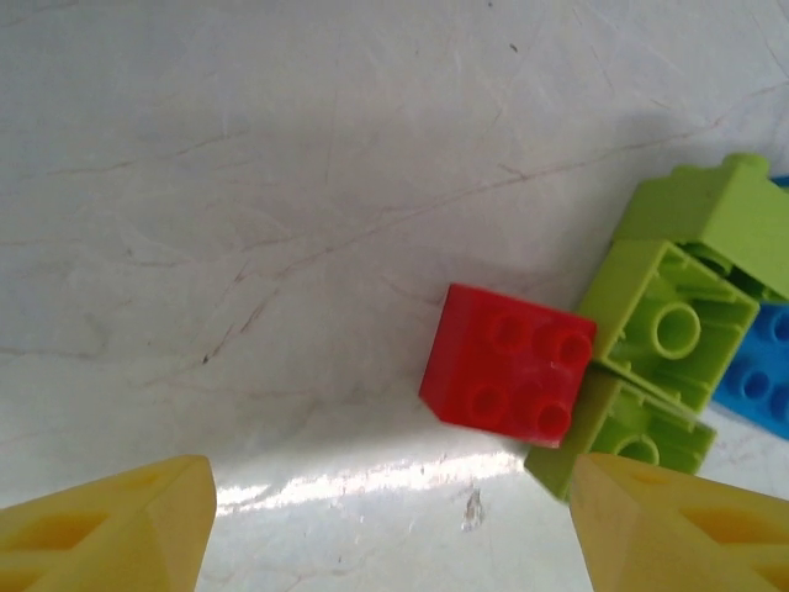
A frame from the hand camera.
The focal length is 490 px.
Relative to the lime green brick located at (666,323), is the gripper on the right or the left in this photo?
left

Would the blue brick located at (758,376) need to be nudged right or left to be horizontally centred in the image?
left

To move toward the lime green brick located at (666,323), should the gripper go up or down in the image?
up

